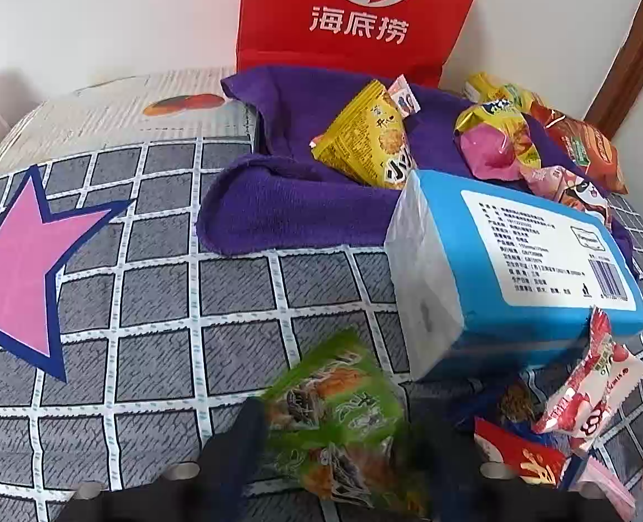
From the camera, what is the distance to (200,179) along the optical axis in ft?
0.704

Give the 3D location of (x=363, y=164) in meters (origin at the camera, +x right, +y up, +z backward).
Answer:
(0.026, 0.061, -0.208)

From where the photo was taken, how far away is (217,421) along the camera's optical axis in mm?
121

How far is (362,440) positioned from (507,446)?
0.069 m

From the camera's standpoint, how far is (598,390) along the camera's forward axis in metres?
0.113

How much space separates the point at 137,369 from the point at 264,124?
170 mm

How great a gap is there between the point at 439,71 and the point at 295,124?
0.637ft

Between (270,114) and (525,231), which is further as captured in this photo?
(270,114)

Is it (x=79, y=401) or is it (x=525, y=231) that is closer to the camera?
(x=79, y=401)

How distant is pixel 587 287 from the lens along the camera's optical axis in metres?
0.130

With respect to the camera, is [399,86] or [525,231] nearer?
[525,231]

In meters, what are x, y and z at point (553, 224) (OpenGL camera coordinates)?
(0.125, 0.025, -0.155)

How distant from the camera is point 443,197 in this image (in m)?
0.145

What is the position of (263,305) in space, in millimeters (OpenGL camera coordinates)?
(-28, -21, -162)

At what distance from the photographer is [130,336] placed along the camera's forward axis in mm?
140

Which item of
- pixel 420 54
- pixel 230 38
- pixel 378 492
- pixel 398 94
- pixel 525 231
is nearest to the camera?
pixel 378 492

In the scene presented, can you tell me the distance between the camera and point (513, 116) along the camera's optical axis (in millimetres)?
258

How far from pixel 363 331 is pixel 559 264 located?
0.102 meters

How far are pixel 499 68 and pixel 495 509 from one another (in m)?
0.605

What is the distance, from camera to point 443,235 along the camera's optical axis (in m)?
0.130

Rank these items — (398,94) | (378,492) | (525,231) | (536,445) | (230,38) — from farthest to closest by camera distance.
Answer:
(230,38)
(398,94)
(525,231)
(536,445)
(378,492)

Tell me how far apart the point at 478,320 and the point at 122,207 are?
20.7 cm

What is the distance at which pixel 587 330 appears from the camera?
0.123 meters
